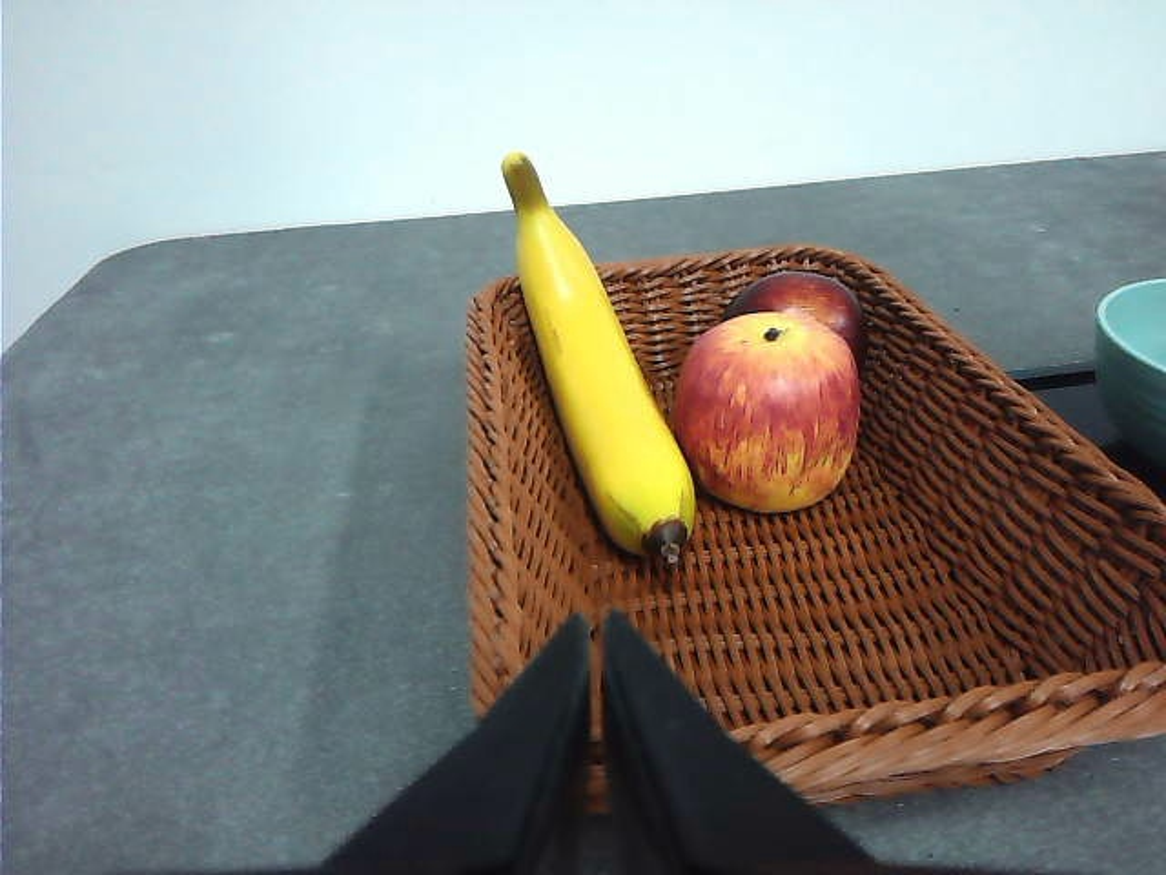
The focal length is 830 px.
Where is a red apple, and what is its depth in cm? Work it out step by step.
Location: (766, 411)
Edge pixels: (754, 315), (776, 510)
Apparent size = √((776 - 754)² + (510 - 315)²) = 196 px
True size ≈ 7.5 cm
Depth = focal length × true size / apparent size = 830 × 7.5 / 196 = 31.8 cm
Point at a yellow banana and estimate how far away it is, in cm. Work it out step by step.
Location: (593, 365)
Edge pixels: (543, 369), (624, 332)
Apparent size = √((624 - 543)² + (369 - 332)²) = 89 px
True size ≈ 3.9 cm
Depth = focal length × true size / apparent size = 830 × 3.9 / 89 = 36.4 cm
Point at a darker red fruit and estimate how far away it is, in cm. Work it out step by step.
Location: (802, 298)
Edge pixels: (746, 288), (862, 328)
Apparent size = √((862 - 746)² + (328 - 288)²) = 123 px
True size ≈ 5.2 cm
Depth = focal length × true size / apparent size = 830 × 5.2 / 123 = 35.1 cm
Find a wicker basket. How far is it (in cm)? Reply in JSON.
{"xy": [549, 604], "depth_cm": 25.0}
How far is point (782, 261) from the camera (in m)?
0.421
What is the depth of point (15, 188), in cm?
62.8
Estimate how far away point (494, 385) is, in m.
0.312
